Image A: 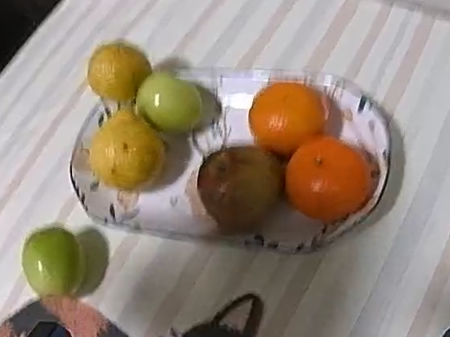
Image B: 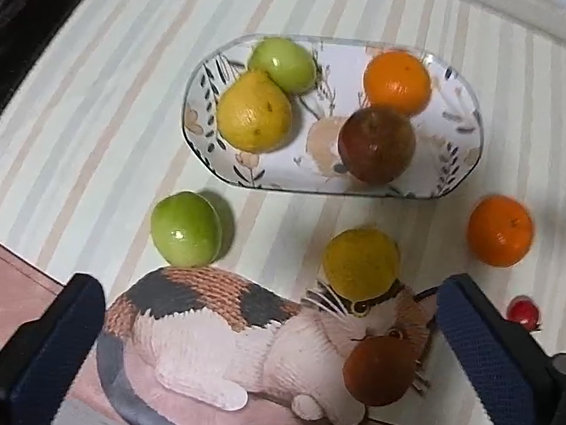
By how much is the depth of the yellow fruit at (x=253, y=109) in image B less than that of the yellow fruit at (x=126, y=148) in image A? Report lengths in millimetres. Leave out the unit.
55
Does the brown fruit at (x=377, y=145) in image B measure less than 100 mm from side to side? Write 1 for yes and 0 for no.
1
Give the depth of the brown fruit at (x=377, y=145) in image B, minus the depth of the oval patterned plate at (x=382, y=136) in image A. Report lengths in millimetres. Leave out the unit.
-63
